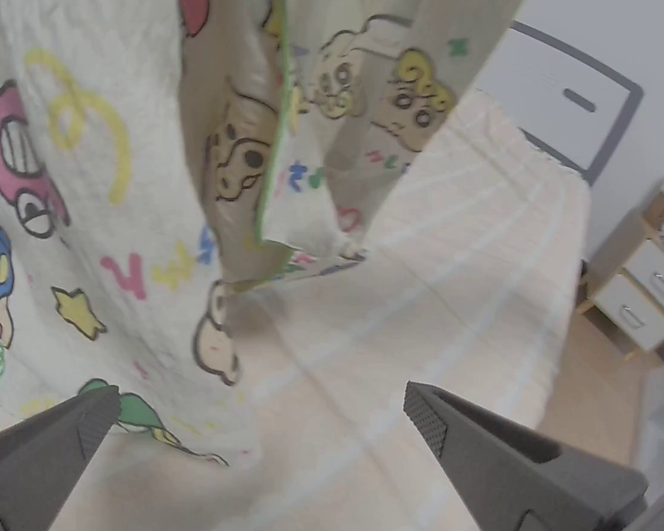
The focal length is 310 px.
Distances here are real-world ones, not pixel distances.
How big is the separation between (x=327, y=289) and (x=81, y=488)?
0.274 metres

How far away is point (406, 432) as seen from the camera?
0.246 metres

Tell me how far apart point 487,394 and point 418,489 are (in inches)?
5.09

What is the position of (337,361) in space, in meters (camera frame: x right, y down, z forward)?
(0.006, 0.084, 0.272)

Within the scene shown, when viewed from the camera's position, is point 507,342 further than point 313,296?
Yes

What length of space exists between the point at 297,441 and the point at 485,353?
0.759 feet

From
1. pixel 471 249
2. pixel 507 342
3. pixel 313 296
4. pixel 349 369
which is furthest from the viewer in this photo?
pixel 471 249

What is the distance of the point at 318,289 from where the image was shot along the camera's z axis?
323mm

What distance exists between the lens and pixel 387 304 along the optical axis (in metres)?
0.341

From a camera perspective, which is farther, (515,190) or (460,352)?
(515,190)

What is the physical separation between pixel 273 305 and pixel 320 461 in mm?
142

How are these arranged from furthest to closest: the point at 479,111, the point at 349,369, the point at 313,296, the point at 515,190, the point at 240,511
the point at 479,111 > the point at 515,190 > the point at 313,296 > the point at 349,369 > the point at 240,511

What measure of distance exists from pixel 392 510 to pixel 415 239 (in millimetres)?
335

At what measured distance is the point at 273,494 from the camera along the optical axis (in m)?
0.183

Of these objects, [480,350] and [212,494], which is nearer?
[212,494]

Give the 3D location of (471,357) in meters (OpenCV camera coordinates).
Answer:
(0.152, 0.098, 0.326)

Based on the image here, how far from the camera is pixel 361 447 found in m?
0.226

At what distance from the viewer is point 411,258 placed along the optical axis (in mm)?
413

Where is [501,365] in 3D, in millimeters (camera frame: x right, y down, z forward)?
(191, 112, 332)

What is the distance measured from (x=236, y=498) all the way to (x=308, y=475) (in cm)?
5.2

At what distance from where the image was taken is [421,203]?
0.520m

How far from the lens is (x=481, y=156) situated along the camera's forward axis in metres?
0.783

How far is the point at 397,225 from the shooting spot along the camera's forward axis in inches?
17.95
